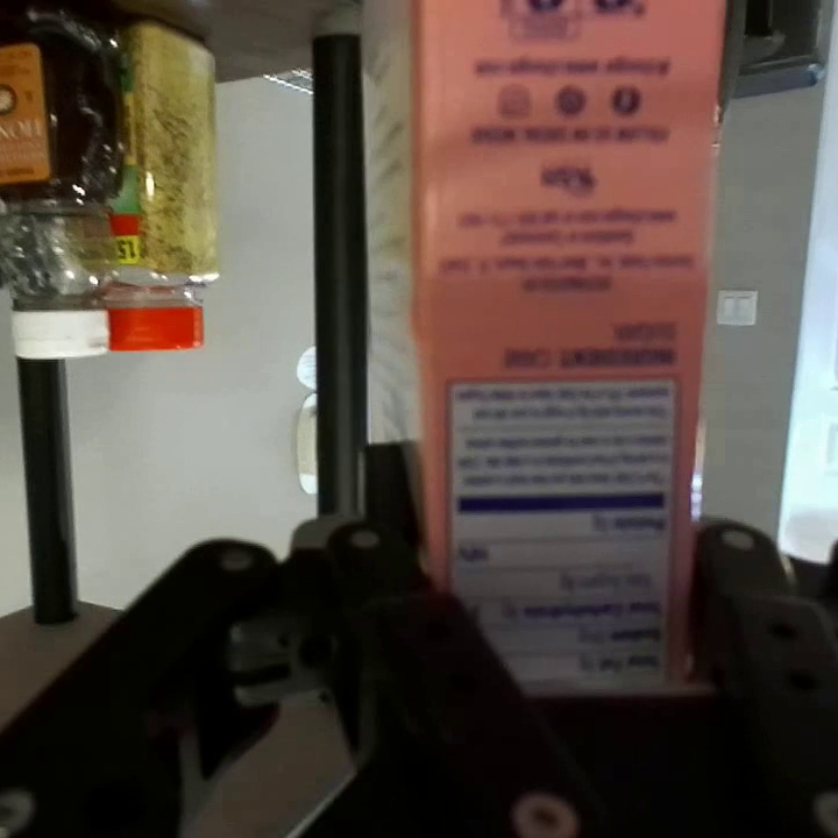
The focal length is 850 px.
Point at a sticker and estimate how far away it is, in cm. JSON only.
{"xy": [5, 68], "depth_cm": 33.5}
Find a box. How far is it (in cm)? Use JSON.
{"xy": [538, 97], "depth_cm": 10.8}
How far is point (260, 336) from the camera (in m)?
0.997
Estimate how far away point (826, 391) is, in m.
2.835
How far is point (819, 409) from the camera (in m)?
2.848
